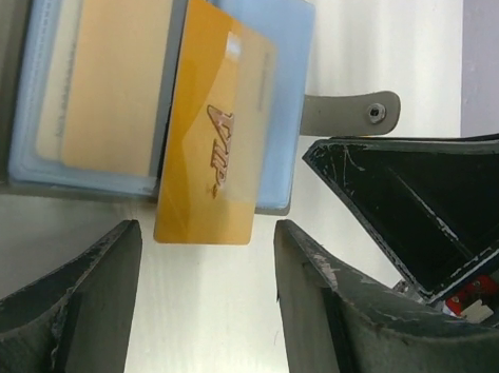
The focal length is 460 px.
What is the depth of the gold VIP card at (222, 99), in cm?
17.1
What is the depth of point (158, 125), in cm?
14.6
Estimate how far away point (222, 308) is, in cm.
19.6
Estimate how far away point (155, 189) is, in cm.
14.8
